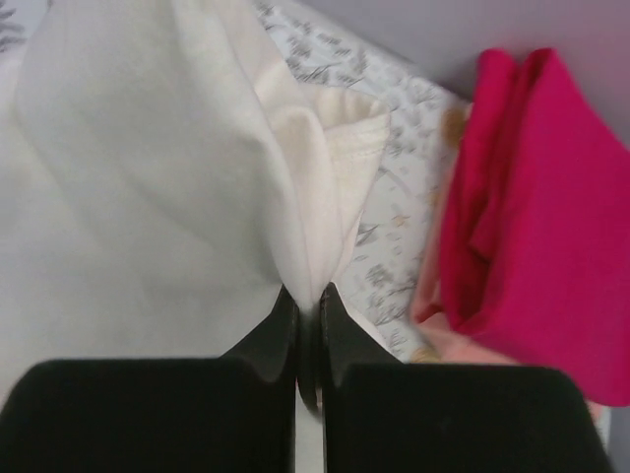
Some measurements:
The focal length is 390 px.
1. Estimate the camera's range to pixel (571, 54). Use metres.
Approximately 0.292 metres.
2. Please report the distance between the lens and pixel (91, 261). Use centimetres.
The depth is 20.9 centimetres.
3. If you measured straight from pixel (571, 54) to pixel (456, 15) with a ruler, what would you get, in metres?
Best guess: 0.097 metres.
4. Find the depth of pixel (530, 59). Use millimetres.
Estimated at 292 millimetres.
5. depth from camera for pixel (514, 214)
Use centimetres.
Looks like 25.4 centimetres.
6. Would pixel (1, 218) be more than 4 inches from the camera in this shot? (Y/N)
Y.
